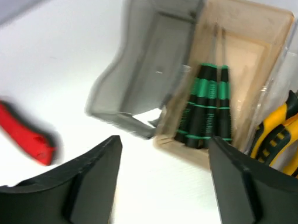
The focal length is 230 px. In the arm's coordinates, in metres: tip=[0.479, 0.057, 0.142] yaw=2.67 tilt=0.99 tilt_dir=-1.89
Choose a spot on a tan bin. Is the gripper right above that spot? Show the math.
Tan bin: at (253, 28)
Where the gripper would land: (188, 138)
Error right in the image: about 0.074 m
Error up in the image: about 0.119 m
Image right, in the arm's axes = (cos(yaw), sin(yaw)) = (cos(2.67), sin(2.67)) = (-0.891, 0.454)
Image up, in the arm's axes = (-sin(yaw), cos(yaw)) = (-0.454, -0.891)
Move = error right * image right + error up * image up = 0.074 * (-0.891, 0.454) + 0.119 * (-0.454, -0.891) = (-0.120, -0.072) m
Goal = tip + move = (0.479, 0.057) + (-0.120, -0.072) = (0.359, -0.015) m
Distance to move = sqrt((-0.120)^2 + (-0.072)^2) = 0.140 m
Lined up (within 0.02 m)? 0.140 >= 0.02, so no
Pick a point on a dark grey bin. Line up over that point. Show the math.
Dark grey bin: at (154, 56)
Where the gripper would land: (188, 138)
Error right in the image: about -0.046 m
Error up in the image: about 0.105 m
Image right, in the arm's axes = (cos(yaw), sin(yaw)) = (cos(2.67), sin(2.67)) = (-0.891, 0.454)
Image up, in the arm's axes = (-sin(yaw), cos(yaw)) = (-0.454, -0.891)
Move = error right * image right + error up * image up = -0.046 * (-0.891, 0.454) + 0.105 * (-0.454, -0.891) = (-0.007, -0.114) m
Goal = tip + move = (0.479, 0.057) + (-0.007, -0.114) = (0.472, -0.057) m
Distance to move = sqrt((-0.007)^2 + (-0.114)^2) = 0.114 m
Lined up to begin with (within 0.02 m)? 0.114 >= 0.02, so no
